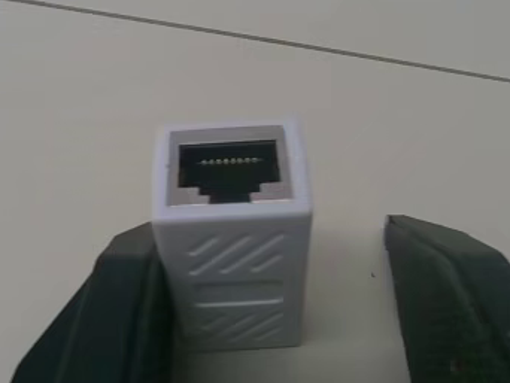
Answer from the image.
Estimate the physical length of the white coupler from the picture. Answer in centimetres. close to 3.5 cm
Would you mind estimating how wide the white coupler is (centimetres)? Around 2.0 cm, I'd say.
